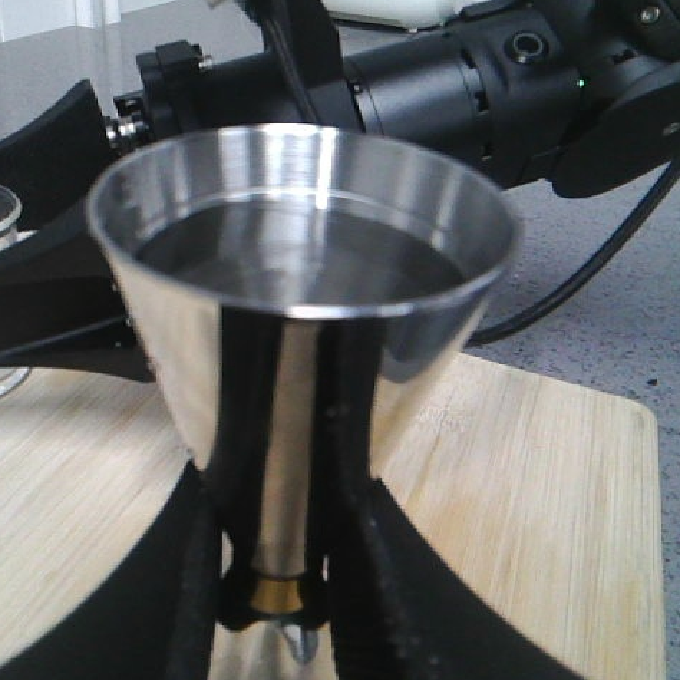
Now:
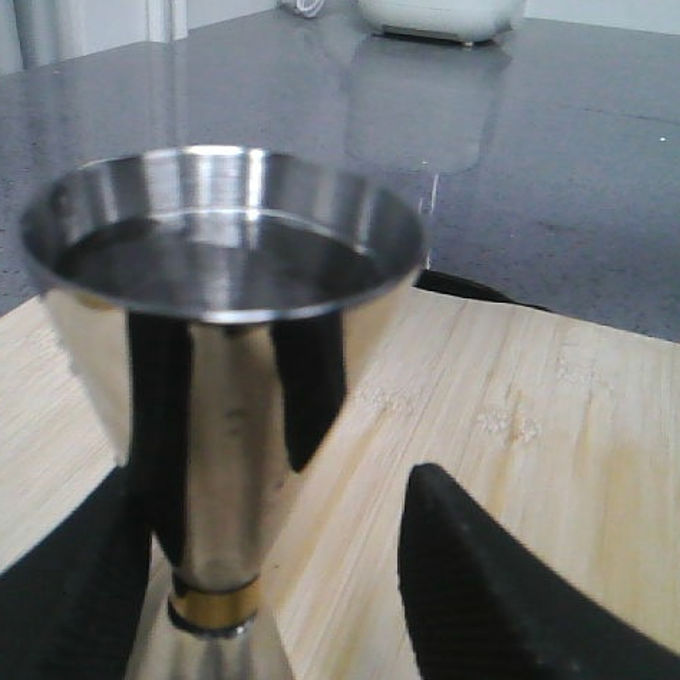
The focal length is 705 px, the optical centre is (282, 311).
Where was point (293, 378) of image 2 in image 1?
moved
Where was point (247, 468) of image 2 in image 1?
moved
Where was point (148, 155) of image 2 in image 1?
moved
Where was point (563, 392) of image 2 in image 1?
[409, 437]
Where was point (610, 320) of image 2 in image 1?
[493, 343]
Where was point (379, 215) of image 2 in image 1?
moved
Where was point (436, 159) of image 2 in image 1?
hidden
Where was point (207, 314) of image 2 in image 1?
moved
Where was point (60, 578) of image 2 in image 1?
on the gripper
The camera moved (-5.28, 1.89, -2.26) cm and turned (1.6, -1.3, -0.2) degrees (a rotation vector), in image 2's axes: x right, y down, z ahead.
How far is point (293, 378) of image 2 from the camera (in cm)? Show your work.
Same point in image 1: it moved, so can't triangulate
Depth: about 7.6 cm
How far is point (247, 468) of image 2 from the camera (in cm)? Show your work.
Same point in image 1: it moved, so can't triangulate
Depth: about 8.5 cm
